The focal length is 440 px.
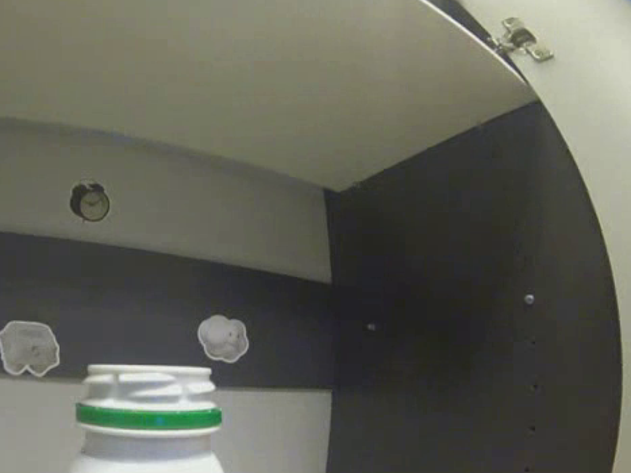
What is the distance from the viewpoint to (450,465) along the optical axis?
290mm

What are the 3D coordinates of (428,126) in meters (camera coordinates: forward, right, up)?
(0.374, 0.110, 0.114)

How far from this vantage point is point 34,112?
0.292 m

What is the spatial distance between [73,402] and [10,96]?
0.920 ft

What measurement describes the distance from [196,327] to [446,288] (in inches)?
8.42

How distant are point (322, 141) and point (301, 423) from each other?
11.71 inches

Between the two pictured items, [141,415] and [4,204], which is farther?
[4,204]

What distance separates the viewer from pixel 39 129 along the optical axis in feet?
1.003

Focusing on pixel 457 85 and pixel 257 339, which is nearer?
pixel 457 85

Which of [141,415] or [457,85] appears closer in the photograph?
[141,415]

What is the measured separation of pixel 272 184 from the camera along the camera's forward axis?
0.452 metres

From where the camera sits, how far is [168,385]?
87 millimetres

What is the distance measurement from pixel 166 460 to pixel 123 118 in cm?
32.6

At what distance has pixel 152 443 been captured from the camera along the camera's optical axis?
81 millimetres

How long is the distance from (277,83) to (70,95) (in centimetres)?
15.8

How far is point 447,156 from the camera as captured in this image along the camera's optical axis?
38.4cm

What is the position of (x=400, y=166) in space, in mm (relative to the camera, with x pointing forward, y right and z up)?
(429, 89, 81)

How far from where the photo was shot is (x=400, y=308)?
1.263 ft

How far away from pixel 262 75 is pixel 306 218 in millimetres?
199

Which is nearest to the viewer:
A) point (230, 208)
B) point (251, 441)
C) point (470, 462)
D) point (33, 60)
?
point (33, 60)

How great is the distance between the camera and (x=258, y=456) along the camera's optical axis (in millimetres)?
335

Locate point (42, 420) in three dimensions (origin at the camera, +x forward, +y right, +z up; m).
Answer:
(0.226, -0.183, -0.143)

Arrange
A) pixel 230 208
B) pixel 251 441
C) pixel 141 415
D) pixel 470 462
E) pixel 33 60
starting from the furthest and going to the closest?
pixel 230 208, pixel 251 441, pixel 470 462, pixel 33 60, pixel 141 415
